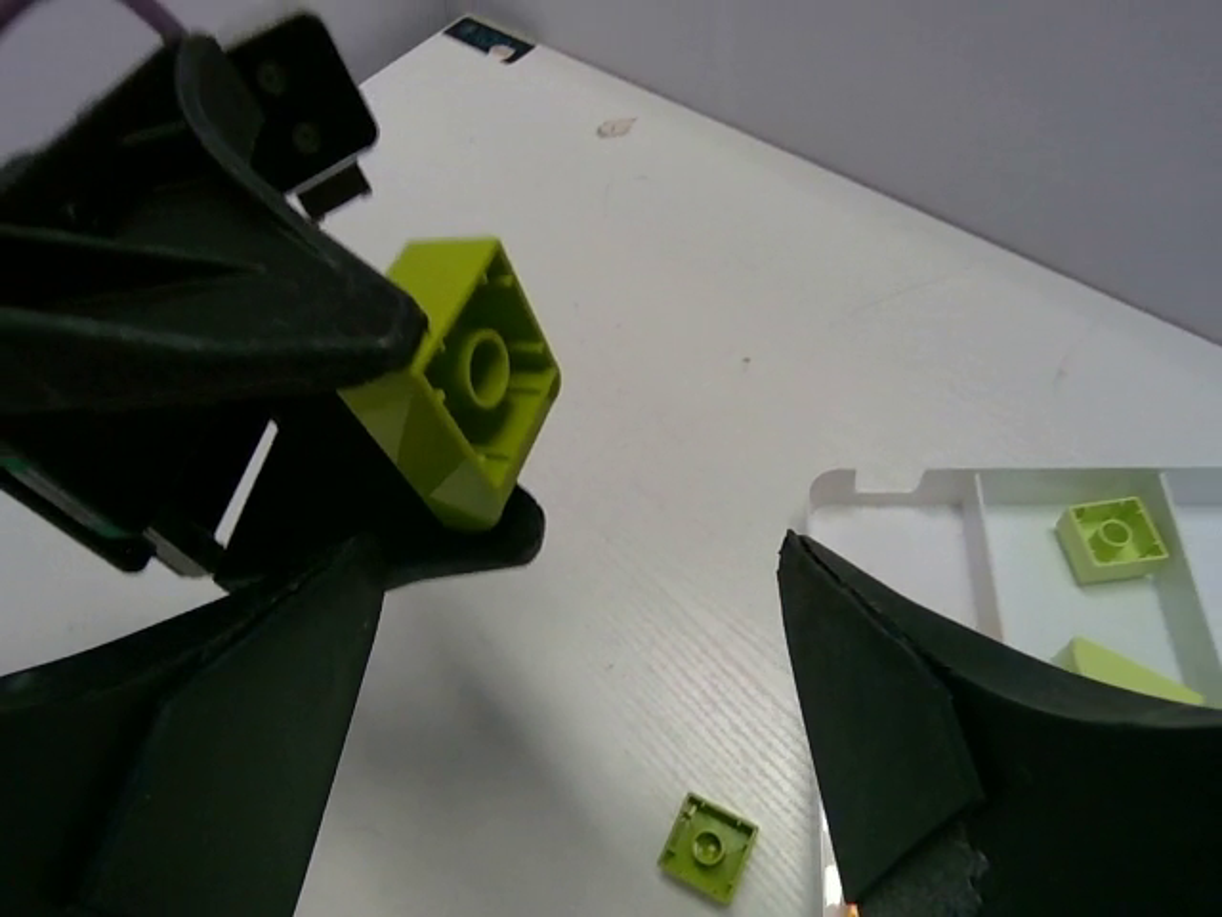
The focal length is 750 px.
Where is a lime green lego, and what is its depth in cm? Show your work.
Position in the image: (478, 333)
Edge pixels: (413, 486), (504, 255)
Size in the image = sqrt((504 - 413)^2 + (486 - 255)^2) = 248 px
True size: about 4.3 cm
Distance = focal length * true size / size in the image = 750 * 4.3 / 248 = 13.0 cm
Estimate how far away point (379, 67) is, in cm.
75.1
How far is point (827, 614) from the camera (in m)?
0.12
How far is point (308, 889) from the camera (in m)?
0.34
